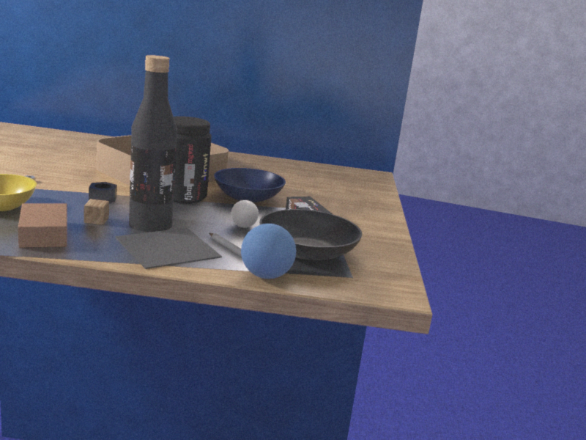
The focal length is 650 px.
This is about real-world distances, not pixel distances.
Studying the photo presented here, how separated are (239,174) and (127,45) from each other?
1.494 feet

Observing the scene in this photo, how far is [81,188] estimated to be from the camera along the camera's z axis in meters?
1.02

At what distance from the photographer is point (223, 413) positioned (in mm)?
1650

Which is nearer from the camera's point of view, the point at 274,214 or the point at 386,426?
the point at 274,214

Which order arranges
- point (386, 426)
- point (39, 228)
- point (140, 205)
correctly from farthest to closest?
point (386, 426)
point (140, 205)
point (39, 228)

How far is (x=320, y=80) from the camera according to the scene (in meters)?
1.35

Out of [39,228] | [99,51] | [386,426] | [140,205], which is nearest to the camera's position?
[39,228]

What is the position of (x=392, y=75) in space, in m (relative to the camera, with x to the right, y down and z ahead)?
(0.207, -0.299, 1.340)

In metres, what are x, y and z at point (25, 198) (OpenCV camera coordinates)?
(-0.369, -0.030, 0.894)

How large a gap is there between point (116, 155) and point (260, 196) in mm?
256

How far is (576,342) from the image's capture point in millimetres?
2598

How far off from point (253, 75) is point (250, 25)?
10.2cm

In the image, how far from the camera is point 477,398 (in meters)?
2.15

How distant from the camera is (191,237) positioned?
0.88 metres

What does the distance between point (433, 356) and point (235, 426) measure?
96.9 cm

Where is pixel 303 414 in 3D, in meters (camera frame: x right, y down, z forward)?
(0.027, 0.490, 1.634)

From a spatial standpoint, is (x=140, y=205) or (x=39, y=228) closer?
(x=39, y=228)

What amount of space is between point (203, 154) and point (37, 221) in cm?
27.9

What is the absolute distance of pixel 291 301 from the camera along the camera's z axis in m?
0.76

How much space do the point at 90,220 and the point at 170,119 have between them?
18.0cm

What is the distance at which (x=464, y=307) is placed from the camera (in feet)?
9.11

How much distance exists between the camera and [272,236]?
0.76 m

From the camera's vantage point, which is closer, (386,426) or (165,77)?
(165,77)
